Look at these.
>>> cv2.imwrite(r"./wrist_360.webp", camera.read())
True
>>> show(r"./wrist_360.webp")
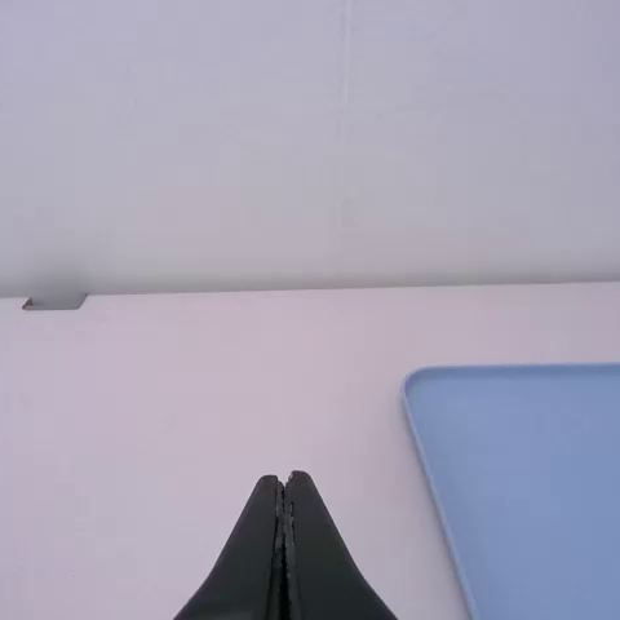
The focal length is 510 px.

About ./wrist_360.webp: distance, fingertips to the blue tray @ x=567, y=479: 31.7 centimeters
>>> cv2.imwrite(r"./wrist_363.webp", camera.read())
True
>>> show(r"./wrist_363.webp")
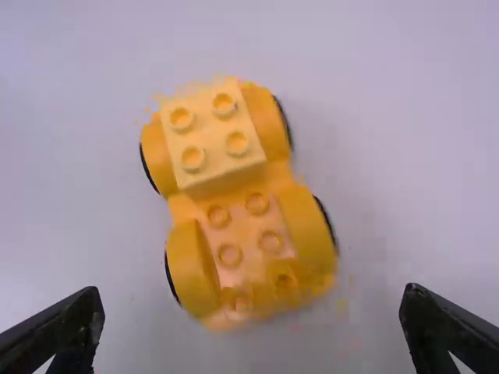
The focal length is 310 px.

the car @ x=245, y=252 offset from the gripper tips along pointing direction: 2.0 centimeters
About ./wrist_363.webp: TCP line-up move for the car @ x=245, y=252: left: 0.2 centimeters, up: 0.4 centimeters
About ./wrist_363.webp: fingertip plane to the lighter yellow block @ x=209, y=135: 3.4 centimeters
